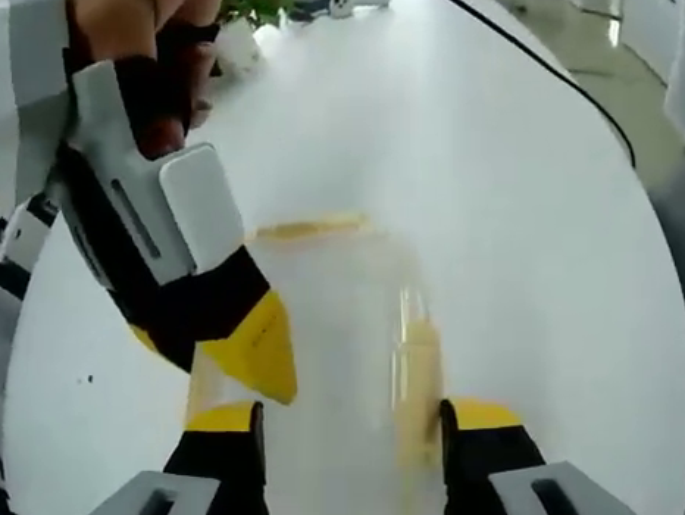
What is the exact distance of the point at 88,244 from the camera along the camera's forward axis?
10.0 cm

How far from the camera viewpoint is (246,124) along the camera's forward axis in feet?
1.299

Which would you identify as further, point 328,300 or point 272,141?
point 272,141

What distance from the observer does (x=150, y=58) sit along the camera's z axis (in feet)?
0.210

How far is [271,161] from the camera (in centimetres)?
33.1

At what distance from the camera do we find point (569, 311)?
163 millimetres

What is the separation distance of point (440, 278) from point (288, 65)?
46.2 cm

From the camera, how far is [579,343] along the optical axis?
0.151 m

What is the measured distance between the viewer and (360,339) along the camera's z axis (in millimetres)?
204

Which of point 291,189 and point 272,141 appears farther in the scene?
point 272,141

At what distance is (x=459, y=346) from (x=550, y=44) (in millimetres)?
2495

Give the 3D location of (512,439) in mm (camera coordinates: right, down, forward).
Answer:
(47, 51, 67)

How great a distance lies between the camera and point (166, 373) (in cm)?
24.3

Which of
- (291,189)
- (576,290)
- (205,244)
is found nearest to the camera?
(205,244)

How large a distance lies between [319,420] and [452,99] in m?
0.326

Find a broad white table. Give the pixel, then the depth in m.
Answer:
(506, 184), 0.223 m

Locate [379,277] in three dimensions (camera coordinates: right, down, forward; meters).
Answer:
(0.027, 0.014, 0.222)

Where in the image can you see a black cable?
[516, 40]

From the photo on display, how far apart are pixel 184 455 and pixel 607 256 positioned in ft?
0.864
